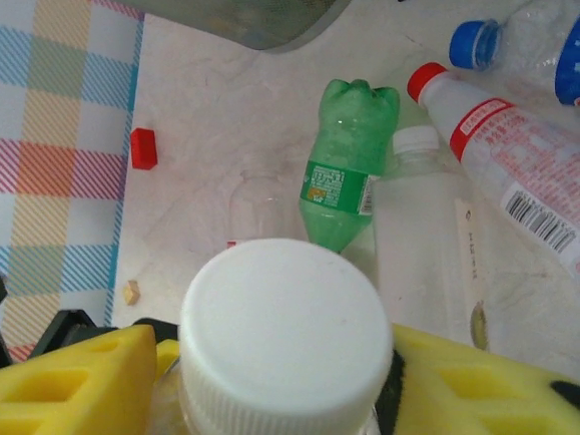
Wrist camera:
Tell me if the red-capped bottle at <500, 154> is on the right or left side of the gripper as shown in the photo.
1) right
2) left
1) right
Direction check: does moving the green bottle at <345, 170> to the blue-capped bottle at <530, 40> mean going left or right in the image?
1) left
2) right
2) right
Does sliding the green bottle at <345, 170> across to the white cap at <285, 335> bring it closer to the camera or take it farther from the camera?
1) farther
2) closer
2) closer
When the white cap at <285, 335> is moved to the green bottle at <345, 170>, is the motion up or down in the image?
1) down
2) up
2) up
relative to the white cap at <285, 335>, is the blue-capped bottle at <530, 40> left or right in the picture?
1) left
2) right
2) right
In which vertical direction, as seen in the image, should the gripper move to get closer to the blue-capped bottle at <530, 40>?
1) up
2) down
1) up
